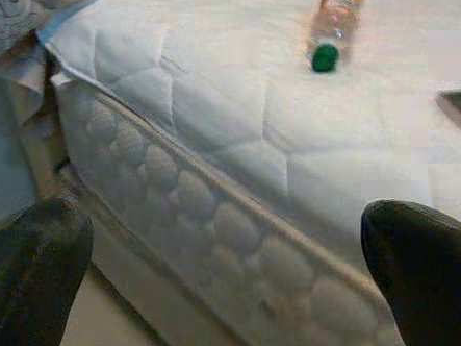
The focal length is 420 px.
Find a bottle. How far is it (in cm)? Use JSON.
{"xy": [336, 19], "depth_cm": 50.8}
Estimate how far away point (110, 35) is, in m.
0.603
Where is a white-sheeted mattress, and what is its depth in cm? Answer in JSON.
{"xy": [239, 159], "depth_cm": 43.1}
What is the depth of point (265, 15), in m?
0.609
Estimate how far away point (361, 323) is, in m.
0.345
